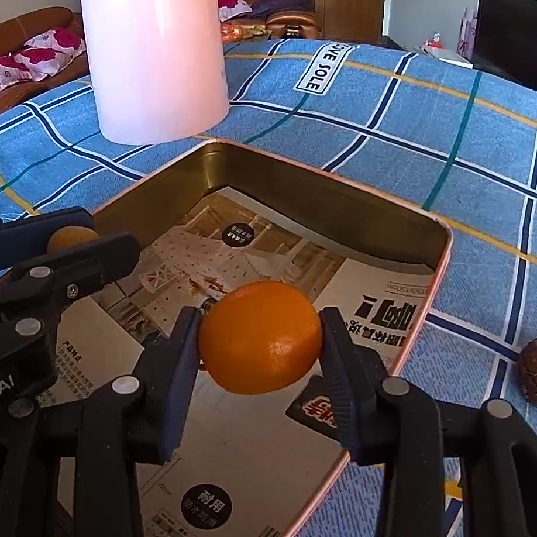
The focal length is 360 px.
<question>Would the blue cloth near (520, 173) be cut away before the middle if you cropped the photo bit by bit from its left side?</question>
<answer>No</answer>
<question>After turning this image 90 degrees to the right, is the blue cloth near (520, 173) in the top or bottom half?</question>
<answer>Bottom</answer>
